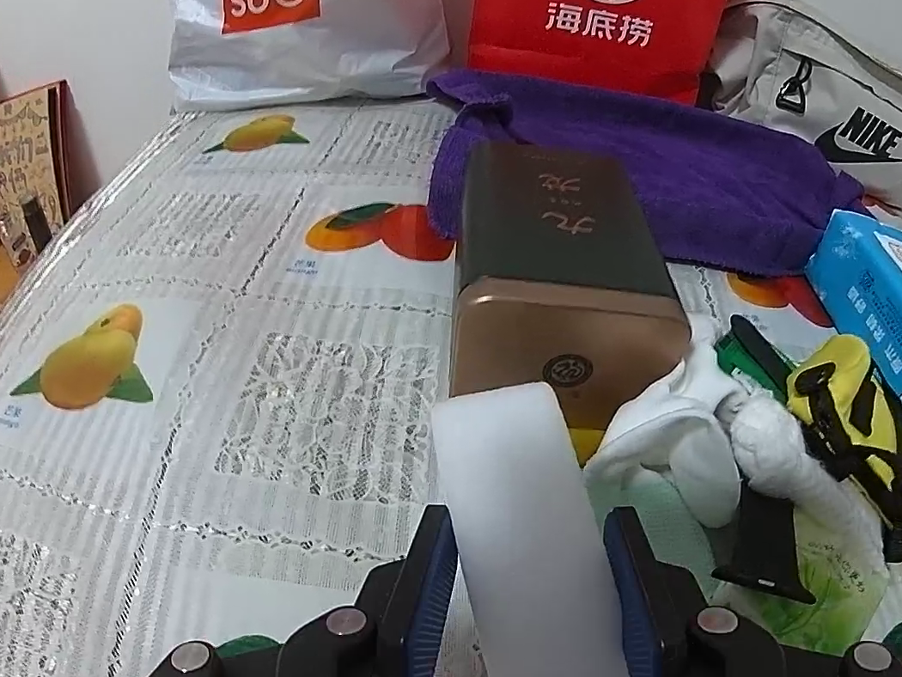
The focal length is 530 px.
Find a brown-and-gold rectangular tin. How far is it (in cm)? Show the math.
Location: (564, 272)
Opposite edges: (457, 276), (679, 299)
Span in the image = √((679 - 457)² + (299 - 276)²) = 223 px
True span ≈ 7.6 cm
Distance = focal length · true span / span in the image = 530 · 7.6 / 223 = 18.1 cm
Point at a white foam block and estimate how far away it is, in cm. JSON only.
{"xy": [513, 547], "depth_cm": 10.3}
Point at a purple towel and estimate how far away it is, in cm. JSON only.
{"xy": [659, 169], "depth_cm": 38.1}
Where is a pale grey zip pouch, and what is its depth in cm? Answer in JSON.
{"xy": [839, 109], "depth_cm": 42.6}
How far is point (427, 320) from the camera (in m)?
0.23
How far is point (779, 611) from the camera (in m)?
0.13
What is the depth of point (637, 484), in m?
0.18
